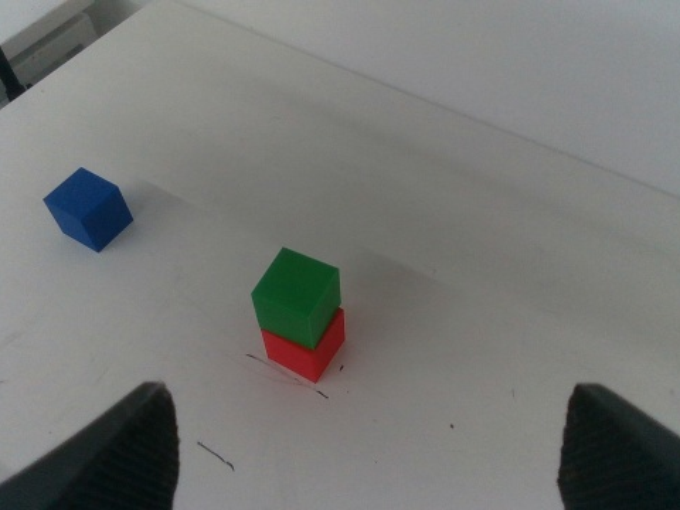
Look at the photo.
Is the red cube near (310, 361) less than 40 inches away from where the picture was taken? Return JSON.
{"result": true}
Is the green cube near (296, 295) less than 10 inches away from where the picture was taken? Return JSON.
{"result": false}
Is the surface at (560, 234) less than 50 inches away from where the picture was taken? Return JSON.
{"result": true}
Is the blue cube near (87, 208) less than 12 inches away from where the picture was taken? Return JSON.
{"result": false}
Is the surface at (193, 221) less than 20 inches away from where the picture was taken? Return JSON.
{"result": false}
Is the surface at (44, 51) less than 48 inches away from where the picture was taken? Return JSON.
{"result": true}
